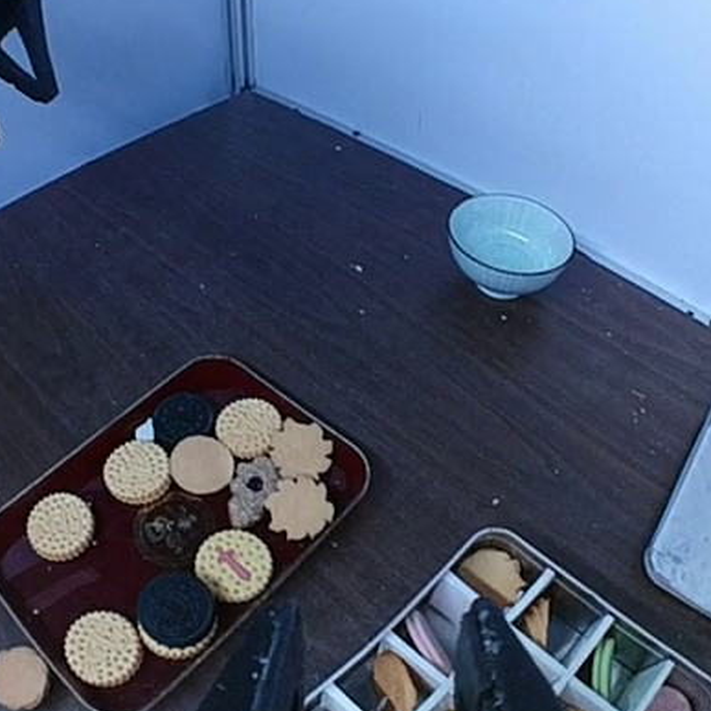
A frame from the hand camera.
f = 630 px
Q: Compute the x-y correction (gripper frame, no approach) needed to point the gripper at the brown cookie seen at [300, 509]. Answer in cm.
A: In the end effector's frame, pointing the fingers straight at the brown cookie seen at [300, 509] calls for a shift of 4.6 cm to the left and 18.8 cm down.
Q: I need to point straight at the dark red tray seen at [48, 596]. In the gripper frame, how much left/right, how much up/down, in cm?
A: The gripper should go 20.5 cm to the left and 21.9 cm down.
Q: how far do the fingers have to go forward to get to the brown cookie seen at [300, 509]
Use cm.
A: Approx. 22.6 cm.
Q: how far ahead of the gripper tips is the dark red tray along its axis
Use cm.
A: 15.9 cm.
